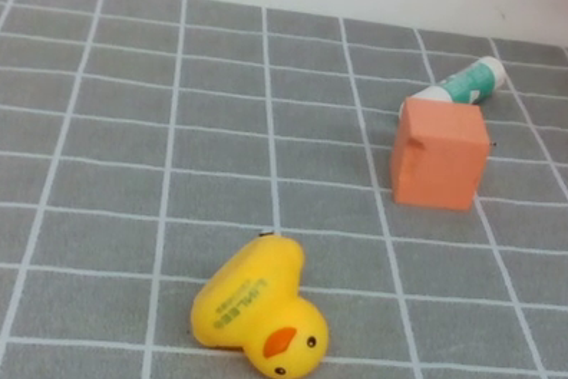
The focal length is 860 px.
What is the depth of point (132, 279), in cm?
34.1
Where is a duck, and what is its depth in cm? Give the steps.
Location: (258, 317)
Opposite edges: (214, 275), (329, 332)
Span in the image = sqrt((329 - 214)^2 + (332 - 275)^2) = 128 px
Physical span: about 4.6 cm
Depth = focal length * physical span / span in the image = 860 * 4.6 / 128 = 30.9 cm
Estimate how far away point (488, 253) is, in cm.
38.7
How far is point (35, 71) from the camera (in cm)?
46.2
